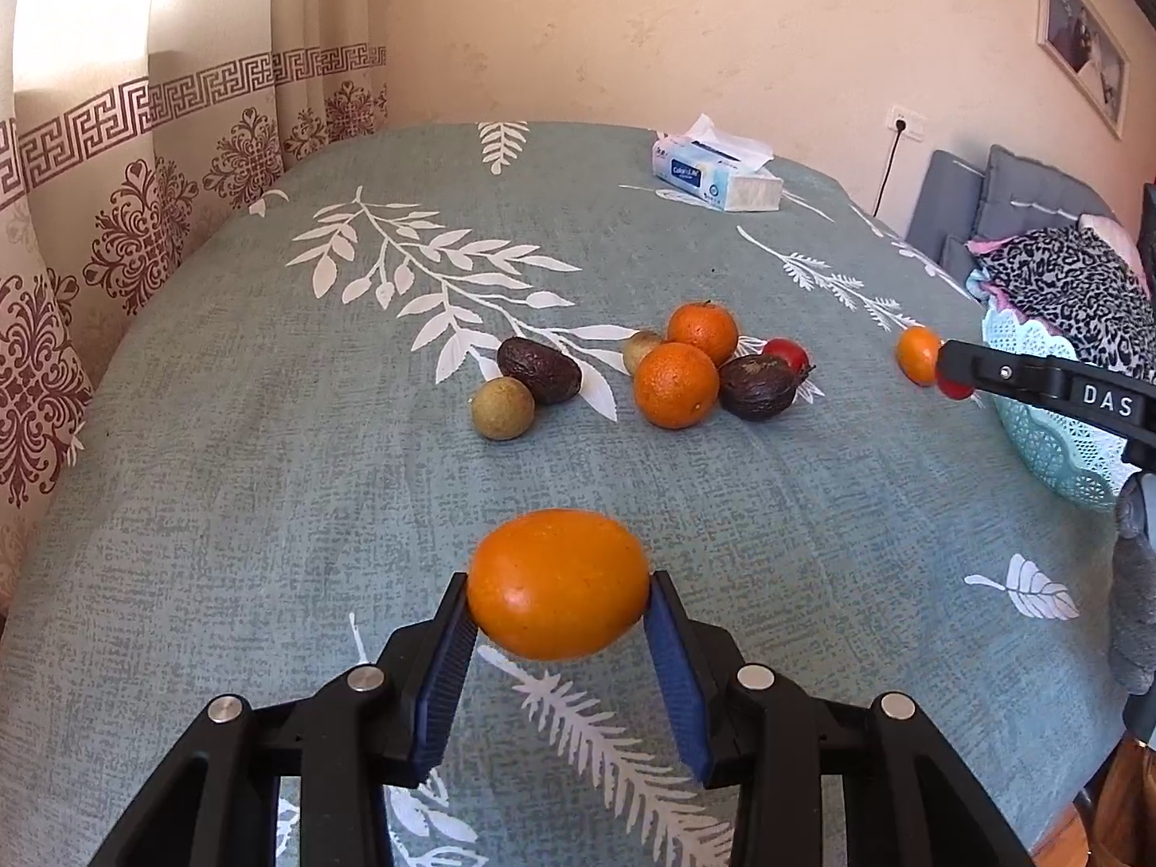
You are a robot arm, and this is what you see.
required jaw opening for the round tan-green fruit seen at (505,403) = 2.6 centimeters
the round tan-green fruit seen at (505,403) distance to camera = 19.5 centimeters
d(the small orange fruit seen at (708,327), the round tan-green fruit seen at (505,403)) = 11.7 centimeters
